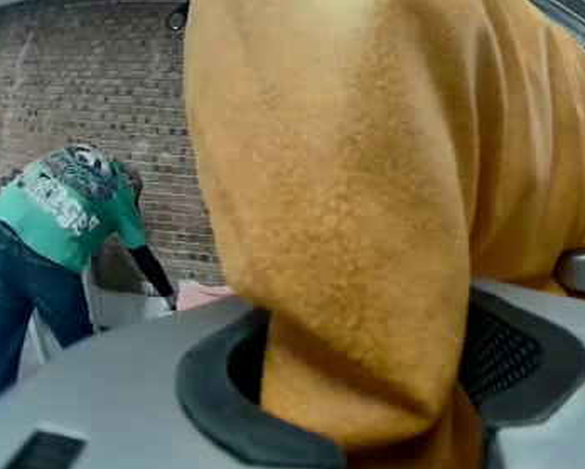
Please report the distance between the lens and pixel (262, 242).
=> 7.5 centimeters.
Please report the distance between the lens and pixel (326, 139).
=> 6.3 centimeters.
Please report the distance between the lens and pixel (289, 302).
=> 7.5 centimeters.
Please report the distance between the lens and pixel (452, 102).
=> 6.2 centimeters.
Please report the distance between the lens and pixel (452, 58).
=> 5.7 centimeters.
Please report the distance between the lens and pixel (317, 132).
=> 6.3 centimeters.
Is the separation between pixel (174, 110) and the camera under 400 centimeters? Return a boolean.
=> True
How far off is pixel (174, 110) from pixel (452, 58)?
=> 184.5 centimeters.
